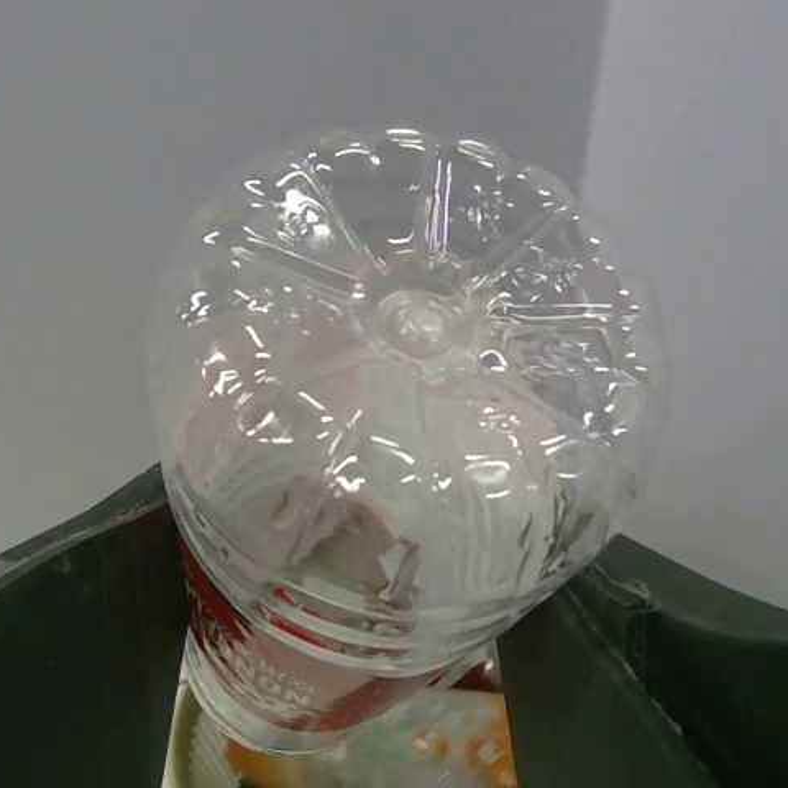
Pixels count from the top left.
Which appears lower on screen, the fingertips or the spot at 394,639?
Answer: the spot at 394,639
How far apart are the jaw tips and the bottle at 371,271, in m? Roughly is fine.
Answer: 0.06 metres
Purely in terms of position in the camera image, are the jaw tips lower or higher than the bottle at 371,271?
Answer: lower
